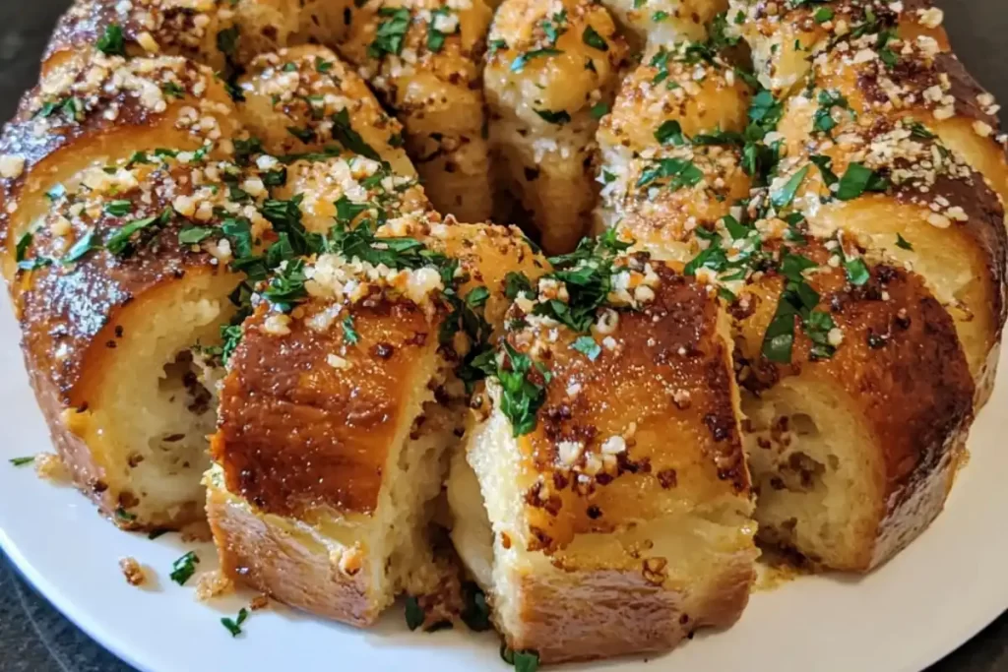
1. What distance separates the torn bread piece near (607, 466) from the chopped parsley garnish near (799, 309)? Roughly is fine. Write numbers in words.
Five centimetres.
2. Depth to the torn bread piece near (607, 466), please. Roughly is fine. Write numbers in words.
Twenty-eight centimetres.
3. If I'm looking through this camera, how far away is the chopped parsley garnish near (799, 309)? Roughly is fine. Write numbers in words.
Twenty-nine centimetres.
